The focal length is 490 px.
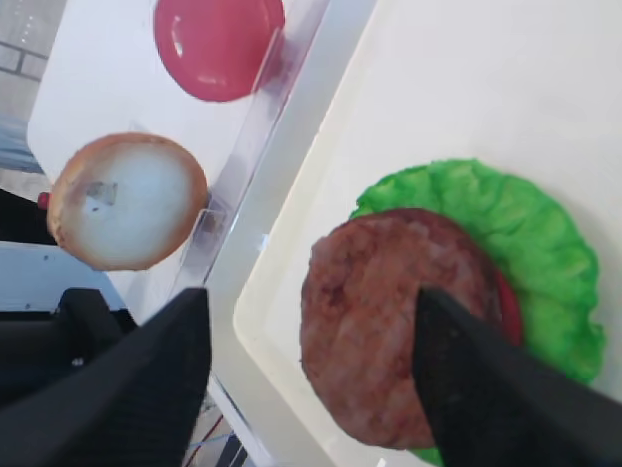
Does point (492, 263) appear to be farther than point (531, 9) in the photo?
No

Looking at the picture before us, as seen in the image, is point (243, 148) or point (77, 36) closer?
point (243, 148)

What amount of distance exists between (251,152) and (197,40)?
6.6 centimetres

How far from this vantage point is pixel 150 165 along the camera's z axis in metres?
0.30

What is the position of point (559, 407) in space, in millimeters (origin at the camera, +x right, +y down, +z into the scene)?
(34, 24, 69)

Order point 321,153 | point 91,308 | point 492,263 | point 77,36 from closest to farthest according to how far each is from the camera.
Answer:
point 492,263 < point 321,153 < point 91,308 < point 77,36

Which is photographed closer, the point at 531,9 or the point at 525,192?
the point at 525,192

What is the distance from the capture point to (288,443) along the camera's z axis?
259mm

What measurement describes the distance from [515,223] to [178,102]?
303 mm

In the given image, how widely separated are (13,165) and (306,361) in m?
1.23

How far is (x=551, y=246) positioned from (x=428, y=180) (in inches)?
2.14

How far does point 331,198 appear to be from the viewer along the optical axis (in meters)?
0.27

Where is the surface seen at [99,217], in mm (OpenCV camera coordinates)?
(-126, -10, 292)

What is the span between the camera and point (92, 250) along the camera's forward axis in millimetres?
299

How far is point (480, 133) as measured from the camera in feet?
0.70

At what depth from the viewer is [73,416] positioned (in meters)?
0.07

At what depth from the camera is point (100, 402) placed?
7.1 centimetres

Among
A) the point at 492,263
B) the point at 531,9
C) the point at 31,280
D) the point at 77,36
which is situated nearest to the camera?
the point at 492,263

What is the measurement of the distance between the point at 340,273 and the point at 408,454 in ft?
0.31

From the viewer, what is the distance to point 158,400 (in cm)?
8.7

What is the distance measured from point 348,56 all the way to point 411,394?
18.0 centimetres

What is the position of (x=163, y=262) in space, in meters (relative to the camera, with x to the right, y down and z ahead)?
(-0.117, 0.023, 0.390)

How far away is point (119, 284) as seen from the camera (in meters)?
0.44
